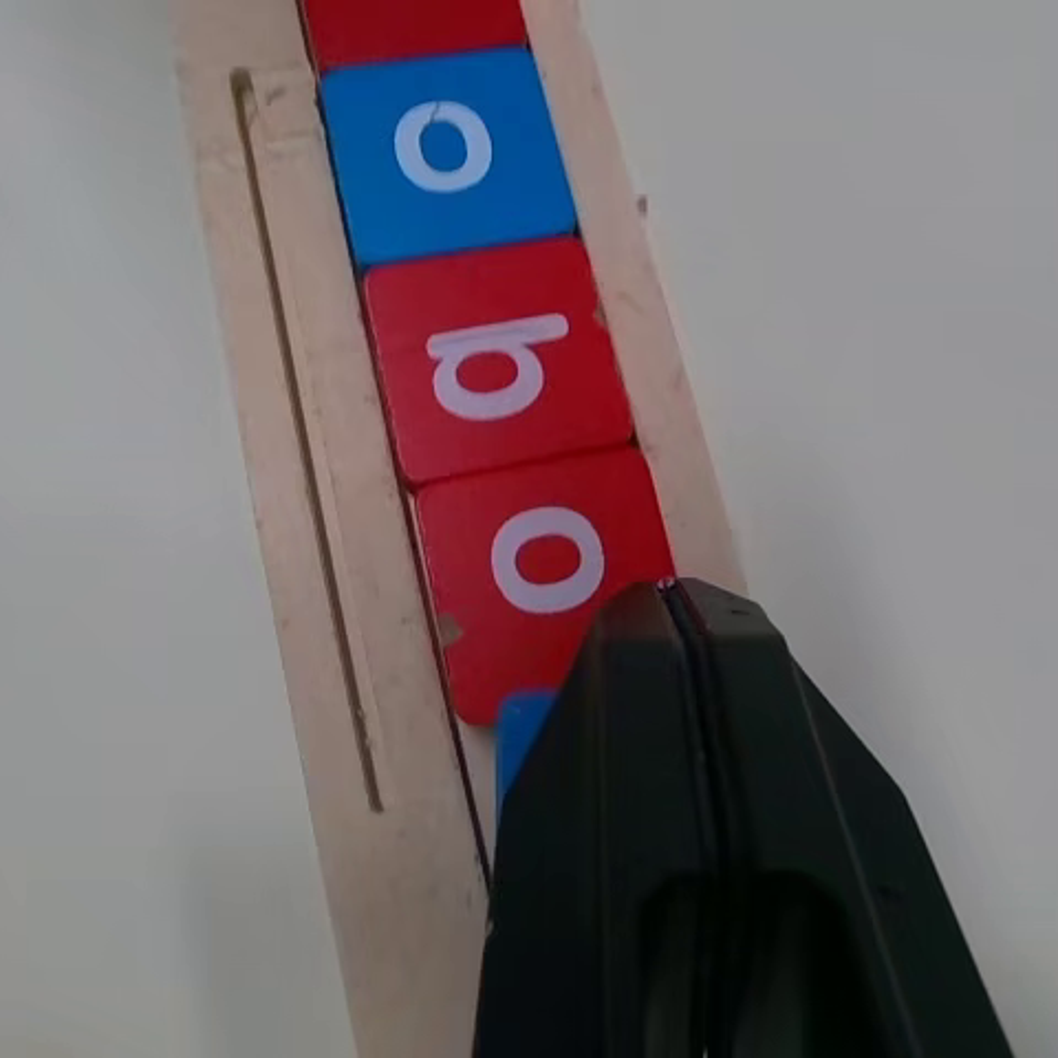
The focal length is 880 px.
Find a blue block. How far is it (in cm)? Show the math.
Pixel: (446, 155)
Opposite edges: (336, 170), (554, 134)
Size in the image = √((554 - 336)² + (170 - 134)²) = 221 px
Physical size ≈ 3.2 cm
Distance = focal length × physical size / size in the image = 880 × 3.2 / 221 = 12.7 cm
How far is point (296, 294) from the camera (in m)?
0.116
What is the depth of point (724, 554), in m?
0.122
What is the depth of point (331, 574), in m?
0.110
